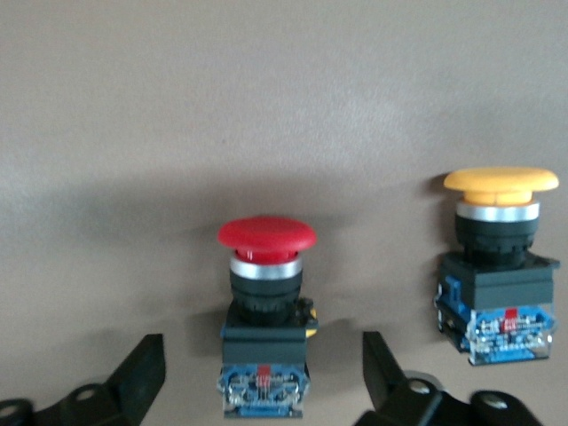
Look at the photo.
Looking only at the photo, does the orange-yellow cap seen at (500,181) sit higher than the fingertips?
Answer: Yes.
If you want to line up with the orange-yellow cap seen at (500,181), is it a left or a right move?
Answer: That's right.
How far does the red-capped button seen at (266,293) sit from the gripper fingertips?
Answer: roughly 1.8 inches
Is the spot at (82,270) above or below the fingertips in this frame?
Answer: In the frame, the spot at (82,270) is above the fingertips.
